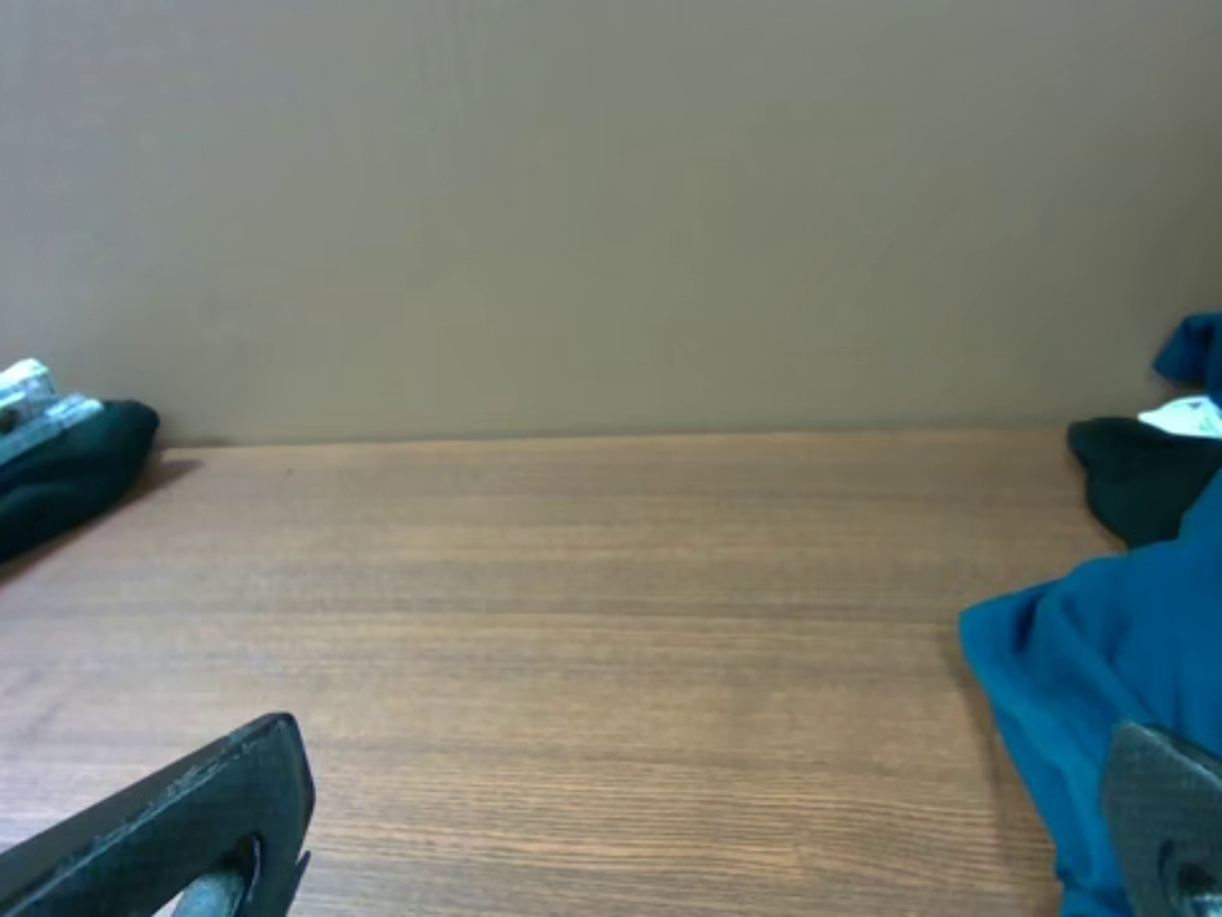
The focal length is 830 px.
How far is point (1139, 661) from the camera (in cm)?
33.2
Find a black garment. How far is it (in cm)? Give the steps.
Location: (49, 492)
Edge pixels: (11, 462), (52, 535)
Span in pixels = sqrt((52 - 11)^2 + (535 - 462)^2) = 84 px
Physical span: about 5.5 cm
Depth = focal length * physical span / span in pixels = 830 * 5.5 / 84 = 54.3 cm
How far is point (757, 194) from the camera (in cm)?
55.2
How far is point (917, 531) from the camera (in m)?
0.487
